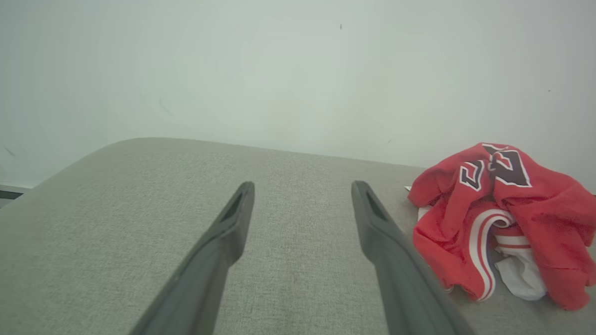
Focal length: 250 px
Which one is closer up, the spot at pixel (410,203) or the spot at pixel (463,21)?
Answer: the spot at pixel (410,203)
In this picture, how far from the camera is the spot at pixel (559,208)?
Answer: about 20.2 centimeters
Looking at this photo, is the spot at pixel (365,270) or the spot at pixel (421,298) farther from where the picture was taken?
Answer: the spot at pixel (365,270)
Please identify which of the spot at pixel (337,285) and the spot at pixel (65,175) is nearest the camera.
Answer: the spot at pixel (337,285)
